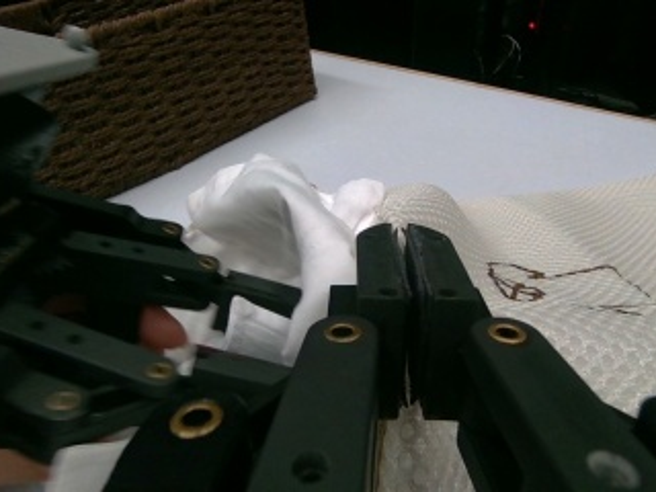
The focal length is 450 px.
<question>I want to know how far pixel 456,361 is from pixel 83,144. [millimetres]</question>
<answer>Estimated: 353 mm.</answer>
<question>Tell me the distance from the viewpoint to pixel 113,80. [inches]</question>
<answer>I'd say 13.6 in.</answer>
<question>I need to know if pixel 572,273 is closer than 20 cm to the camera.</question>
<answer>No.</answer>
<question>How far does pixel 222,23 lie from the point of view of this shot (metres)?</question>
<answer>It's about 0.388 m away.</answer>
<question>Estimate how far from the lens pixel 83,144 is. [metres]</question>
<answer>Pixel 83,144 sits about 0.347 m away.</answer>
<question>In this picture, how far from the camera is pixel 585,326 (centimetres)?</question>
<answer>I'd say 20.1 cm.</answer>
